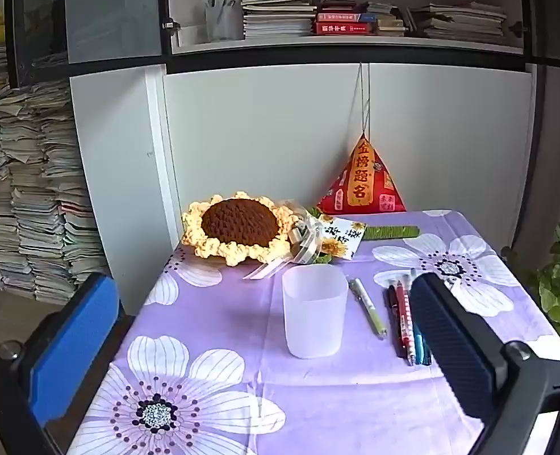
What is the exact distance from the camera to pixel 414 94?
0.801 metres

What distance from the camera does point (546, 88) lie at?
0.772m

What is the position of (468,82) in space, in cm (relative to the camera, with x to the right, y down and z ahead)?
(51.3, -36.9, 77.8)

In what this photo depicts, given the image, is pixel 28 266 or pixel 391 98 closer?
pixel 391 98

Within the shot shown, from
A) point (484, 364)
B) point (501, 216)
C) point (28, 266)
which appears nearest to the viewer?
point (484, 364)

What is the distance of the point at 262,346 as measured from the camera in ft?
1.385

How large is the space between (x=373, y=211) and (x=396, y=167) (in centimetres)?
20.7

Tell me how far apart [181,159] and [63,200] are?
48.4 cm

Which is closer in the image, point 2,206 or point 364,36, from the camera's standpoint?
point 364,36

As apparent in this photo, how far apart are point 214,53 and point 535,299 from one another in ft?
3.160

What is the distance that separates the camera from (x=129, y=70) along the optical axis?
724 millimetres

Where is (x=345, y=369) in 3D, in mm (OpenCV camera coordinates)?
(77, 168, 382)

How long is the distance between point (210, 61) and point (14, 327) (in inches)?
48.74

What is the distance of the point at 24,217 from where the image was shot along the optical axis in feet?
3.456

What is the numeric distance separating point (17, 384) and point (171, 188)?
2.990ft

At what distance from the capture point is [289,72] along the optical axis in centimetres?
78.8

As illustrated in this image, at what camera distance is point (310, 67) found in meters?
0.780

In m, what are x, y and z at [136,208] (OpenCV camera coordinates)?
(-0.393, -0.045, 0.901)

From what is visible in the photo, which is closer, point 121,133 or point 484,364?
point 484,364

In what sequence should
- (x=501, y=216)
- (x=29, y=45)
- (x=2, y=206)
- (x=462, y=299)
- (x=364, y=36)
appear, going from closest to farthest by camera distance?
(x=29, y=45) < (x=462, y=299) < (x=364, y=36) < (x=501, y=216) < (x=2, y=206)

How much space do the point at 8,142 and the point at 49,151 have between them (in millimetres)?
214

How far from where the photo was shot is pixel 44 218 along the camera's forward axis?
3.424 ft

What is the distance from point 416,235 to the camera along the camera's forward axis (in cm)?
63.3
